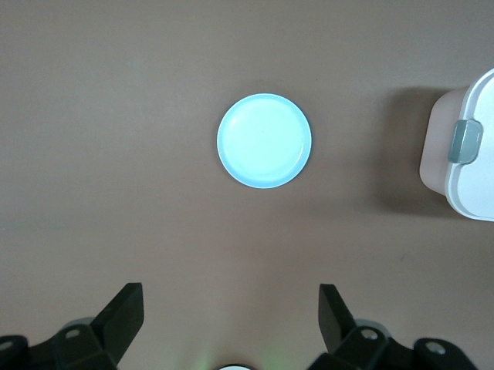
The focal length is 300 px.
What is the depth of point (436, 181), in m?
0.54
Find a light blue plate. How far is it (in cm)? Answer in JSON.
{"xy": [265, 139], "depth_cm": 60.4}
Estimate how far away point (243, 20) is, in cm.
56.6
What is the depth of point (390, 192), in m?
0.62
